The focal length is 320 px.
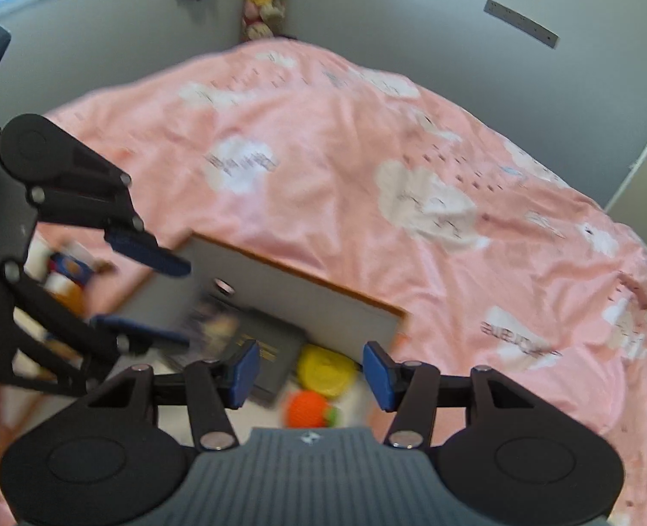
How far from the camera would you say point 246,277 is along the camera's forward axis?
28.9cm

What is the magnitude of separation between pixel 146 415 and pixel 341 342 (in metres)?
0.24

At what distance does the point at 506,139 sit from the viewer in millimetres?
843

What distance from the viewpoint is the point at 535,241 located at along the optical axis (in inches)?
21.72

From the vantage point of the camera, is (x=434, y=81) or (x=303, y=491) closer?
(x=303, y=491)

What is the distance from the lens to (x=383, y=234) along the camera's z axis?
0.45 metres

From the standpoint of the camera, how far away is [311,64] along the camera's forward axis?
89.5cm

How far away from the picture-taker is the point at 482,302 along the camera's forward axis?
0.41 m

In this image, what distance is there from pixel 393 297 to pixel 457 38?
1.69 meters

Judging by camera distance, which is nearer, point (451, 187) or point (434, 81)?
point (451, 187)

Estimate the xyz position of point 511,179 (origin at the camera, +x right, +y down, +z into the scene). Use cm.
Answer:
(45.3, -20.2, 65.9)

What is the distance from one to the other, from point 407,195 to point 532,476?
52.8 centimetres

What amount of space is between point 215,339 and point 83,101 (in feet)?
2.17

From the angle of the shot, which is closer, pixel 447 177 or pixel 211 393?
pixel 211 393

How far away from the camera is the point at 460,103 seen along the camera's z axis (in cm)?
154.6

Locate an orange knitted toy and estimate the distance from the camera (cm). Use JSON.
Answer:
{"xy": [307, 409], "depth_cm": 24.9}

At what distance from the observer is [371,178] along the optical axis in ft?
1.70

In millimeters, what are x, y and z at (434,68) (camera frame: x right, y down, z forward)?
(635, -1093, 1492)

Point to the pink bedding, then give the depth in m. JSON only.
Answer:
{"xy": [361, 153], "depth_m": 0.510}
